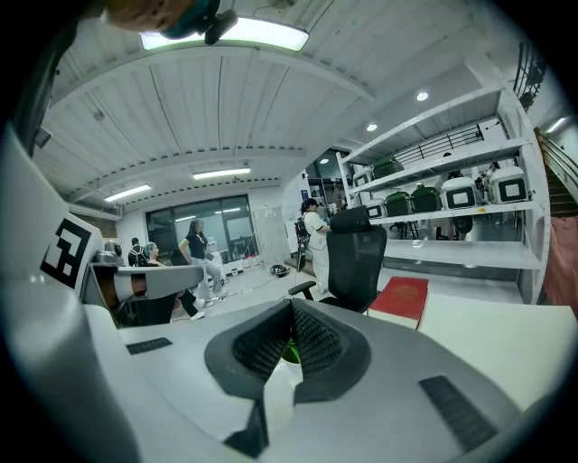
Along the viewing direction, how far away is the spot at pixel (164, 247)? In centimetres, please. It's 362.0 cm away.
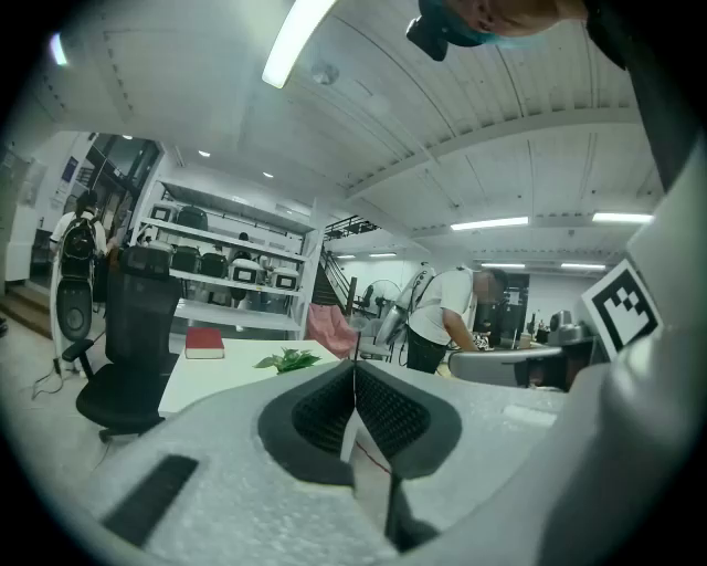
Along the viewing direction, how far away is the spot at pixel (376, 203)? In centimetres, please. It's 319.0 cm away.
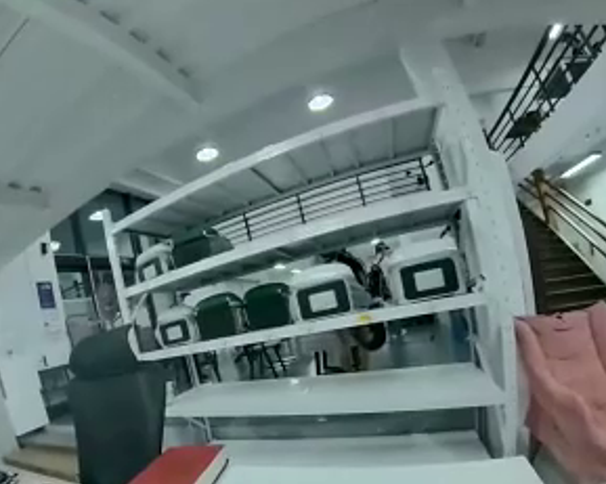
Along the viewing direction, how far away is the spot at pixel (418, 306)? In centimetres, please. It's 134.4 cm away.
